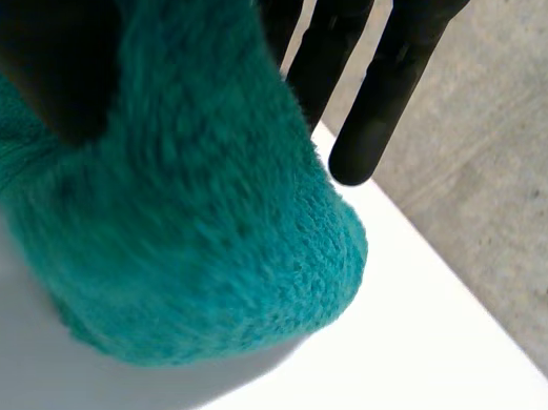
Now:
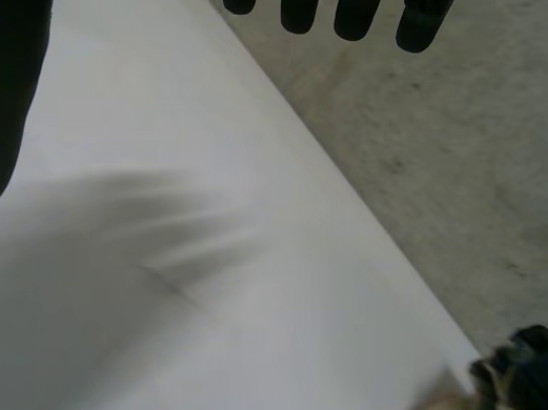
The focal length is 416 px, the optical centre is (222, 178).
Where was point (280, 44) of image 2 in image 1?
[392, 153]
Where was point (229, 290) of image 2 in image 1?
out of view
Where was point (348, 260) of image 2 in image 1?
out of view
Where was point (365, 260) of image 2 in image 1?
out of view
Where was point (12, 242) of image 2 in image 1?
out of view
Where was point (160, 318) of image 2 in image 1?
out of view
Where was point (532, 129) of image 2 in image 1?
out of view
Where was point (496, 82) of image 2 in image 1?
out of view
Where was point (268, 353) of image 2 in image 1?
out of view
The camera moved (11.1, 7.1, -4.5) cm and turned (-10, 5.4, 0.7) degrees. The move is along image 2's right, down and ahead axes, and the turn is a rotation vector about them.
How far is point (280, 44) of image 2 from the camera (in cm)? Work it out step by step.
In image 1: (392, 153)
Lens distortion: small
Without the rotation = (392, 153) rotated by (10, -5.4, -0.7) degrees = (351, 79)
Parallax in x = 351 − 280 = 71 px
Pixels from centre = 351 − 222 = 129 px
Depth = (focal length × move right − pixels from centre × move ahead) ÷ parallax = (416 × 11.1 − 129 × (-4.5)) ÷ 71 = (4617.6 − (-580.5)) ÷ 71 = 5198.1 ÷ 71 = 73.2 cm
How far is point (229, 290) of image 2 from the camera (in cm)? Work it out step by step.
In image 1: out of view, so can't triangulate
Estimated depth ≈ 25.8 cm
